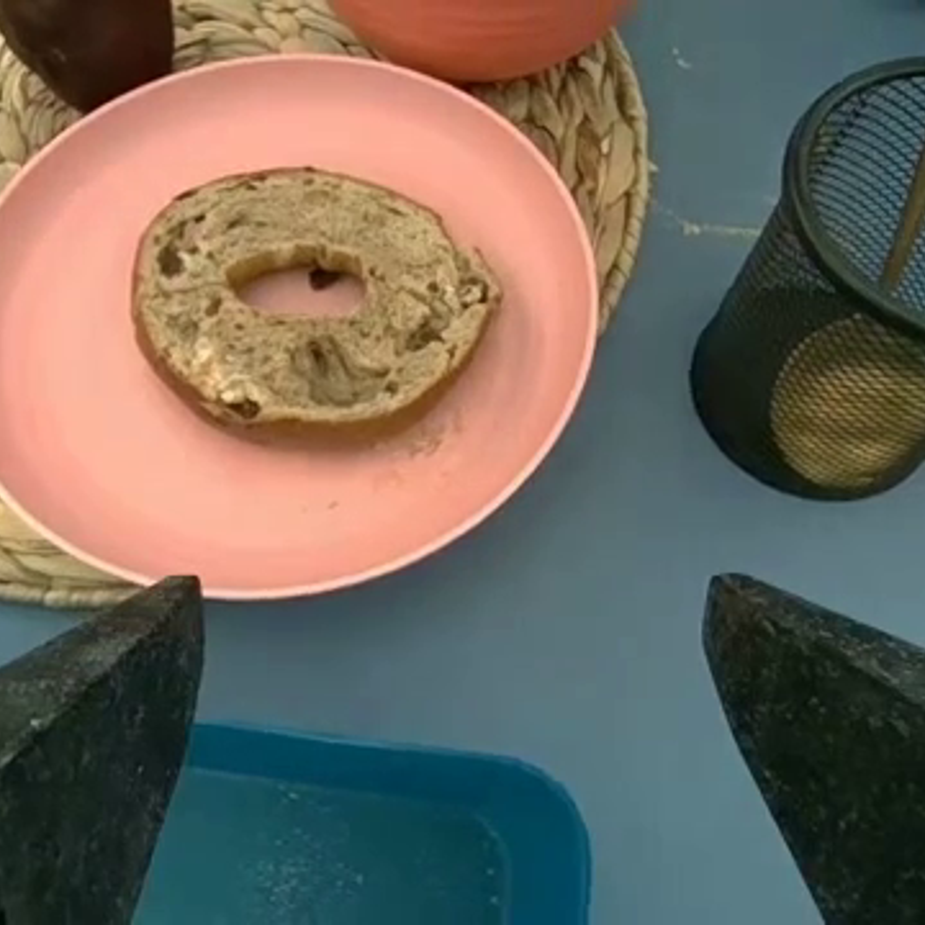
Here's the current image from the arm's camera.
Query: Want the pink plate seen at (x=165, y=499) closer to the image centre? Push it from which side, right or left?
Options: right | left
Result: left
Query: A hand reaching in from which edge of the photo is more likely to knock the pink plate seen at (x=165, y=499), right or left?
Options: left | right
Result: left
